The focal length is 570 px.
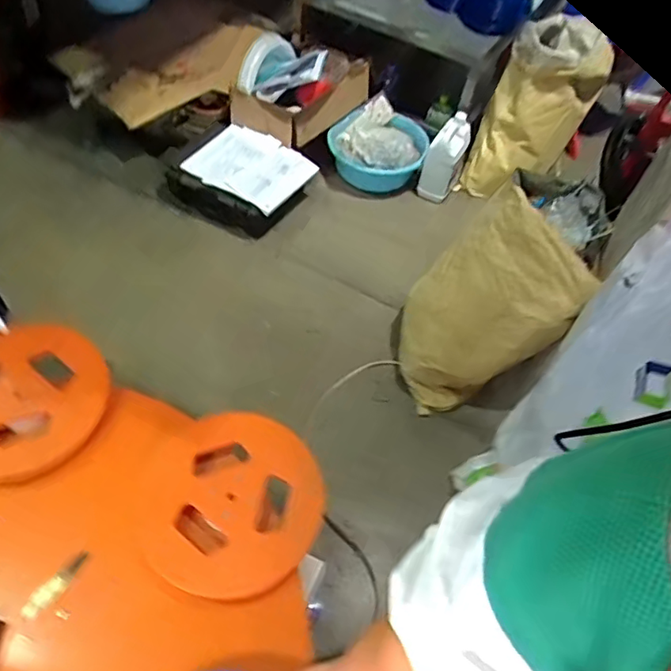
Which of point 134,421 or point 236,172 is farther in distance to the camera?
point 236,172

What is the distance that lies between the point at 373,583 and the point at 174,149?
148.4 cm

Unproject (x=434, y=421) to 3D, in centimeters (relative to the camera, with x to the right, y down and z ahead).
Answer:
(26.8, 23.2, 152.7)

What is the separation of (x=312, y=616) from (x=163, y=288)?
135.3 cm

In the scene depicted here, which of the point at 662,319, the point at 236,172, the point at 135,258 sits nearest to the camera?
the point at 662,319

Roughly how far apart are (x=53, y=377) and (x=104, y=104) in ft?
4.182

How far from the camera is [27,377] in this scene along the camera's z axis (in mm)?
919

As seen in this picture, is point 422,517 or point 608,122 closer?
point 422,517

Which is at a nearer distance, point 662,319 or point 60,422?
point 60,422

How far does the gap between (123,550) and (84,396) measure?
0.821 ft

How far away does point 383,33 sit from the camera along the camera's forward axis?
1.859m

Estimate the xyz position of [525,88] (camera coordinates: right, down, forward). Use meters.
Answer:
(0.548, -0.712, 1.627)

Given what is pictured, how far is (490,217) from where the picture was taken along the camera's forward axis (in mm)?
1210

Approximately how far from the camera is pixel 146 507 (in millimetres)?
827

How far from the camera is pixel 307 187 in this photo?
1904mm

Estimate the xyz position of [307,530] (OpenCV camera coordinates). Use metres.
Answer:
(-0.041, 0.286, 0.830)

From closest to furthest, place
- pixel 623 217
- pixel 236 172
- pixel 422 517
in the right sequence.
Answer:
pixel 623 217 < pixel 422 517 < pixel 236 172

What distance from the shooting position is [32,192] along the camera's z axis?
2.028m

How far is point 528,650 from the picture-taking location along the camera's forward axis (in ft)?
1.025

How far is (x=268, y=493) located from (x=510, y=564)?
60.3 centimetres

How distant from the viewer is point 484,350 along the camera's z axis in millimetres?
1354

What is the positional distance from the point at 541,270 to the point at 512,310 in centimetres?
10.3

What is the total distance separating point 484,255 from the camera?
47.44 inches
